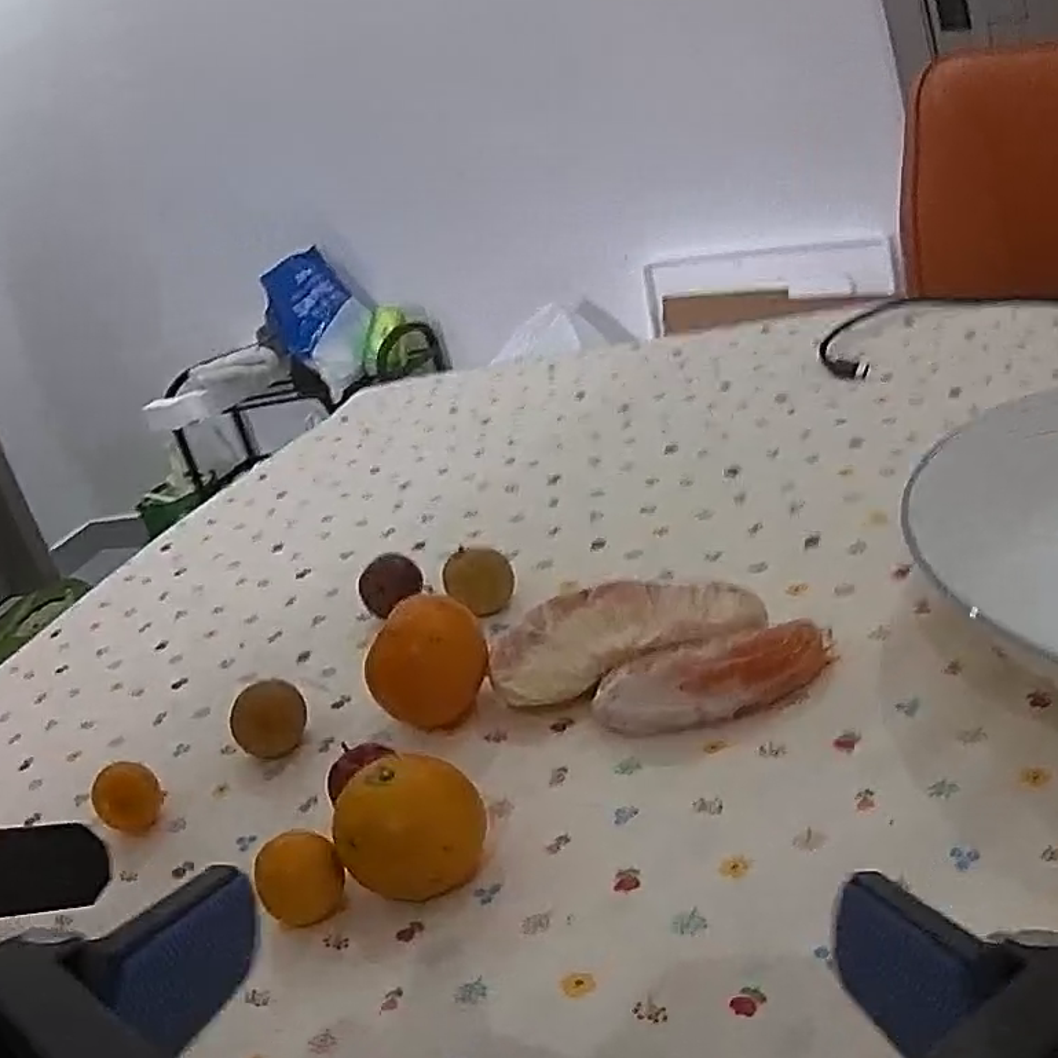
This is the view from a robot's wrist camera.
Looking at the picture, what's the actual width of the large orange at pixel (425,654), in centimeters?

about 3.7 cm

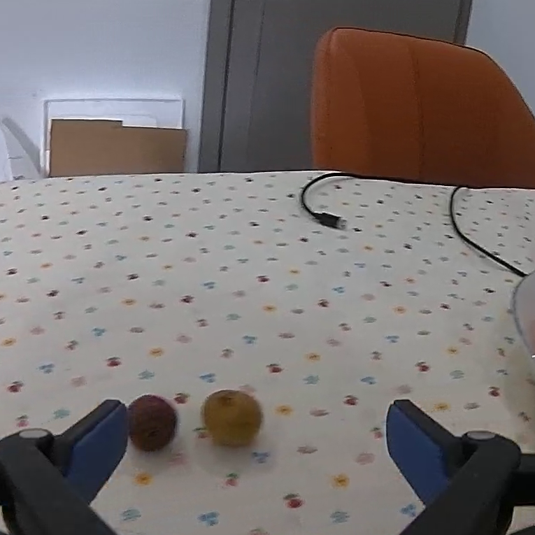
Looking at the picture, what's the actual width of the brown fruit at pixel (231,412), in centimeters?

about 2.7 cm

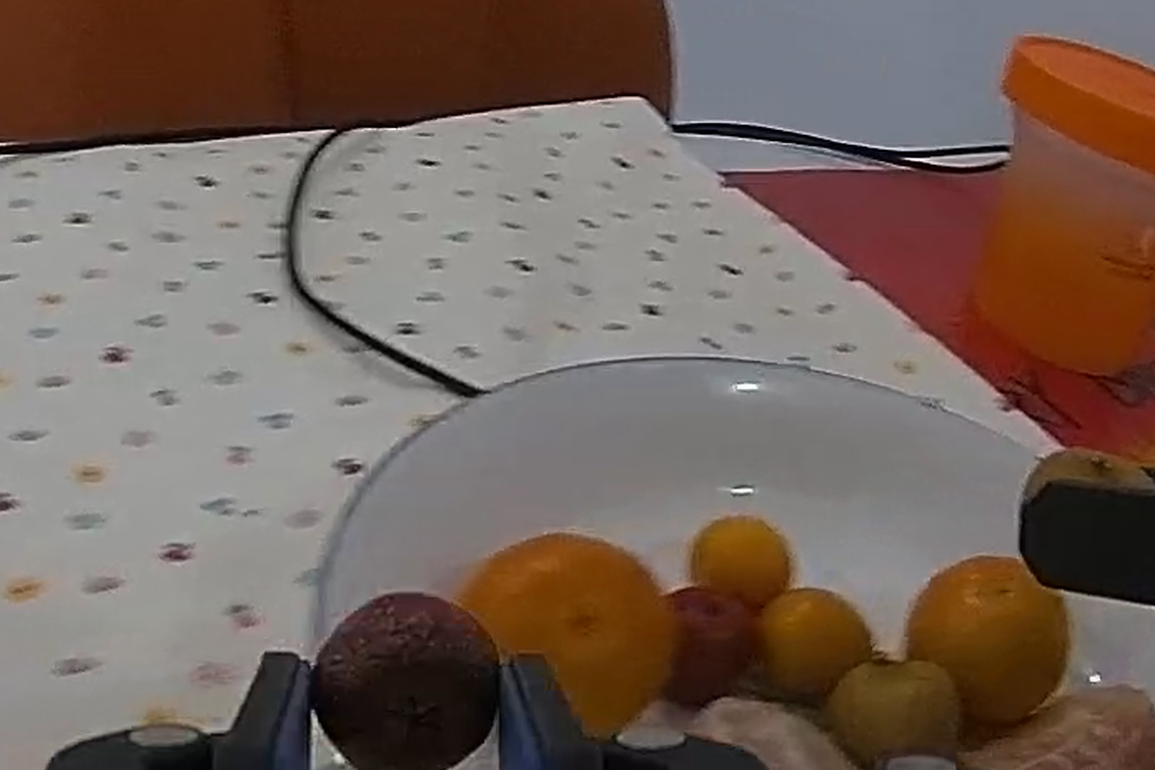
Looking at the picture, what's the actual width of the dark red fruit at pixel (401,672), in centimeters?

about 2.2 cm

